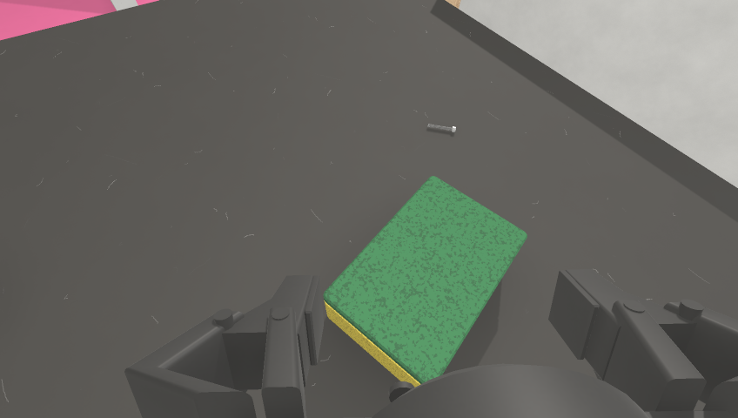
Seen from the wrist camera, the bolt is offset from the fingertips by 4.0cm right.
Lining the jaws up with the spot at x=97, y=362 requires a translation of 16.5cm left and 7.1cm down.
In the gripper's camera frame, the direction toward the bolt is up.
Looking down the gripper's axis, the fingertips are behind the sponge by 5.1cm.
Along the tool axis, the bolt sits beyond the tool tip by 19.1cm.
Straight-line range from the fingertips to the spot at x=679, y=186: 26.8cm.
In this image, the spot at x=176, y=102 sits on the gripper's left.
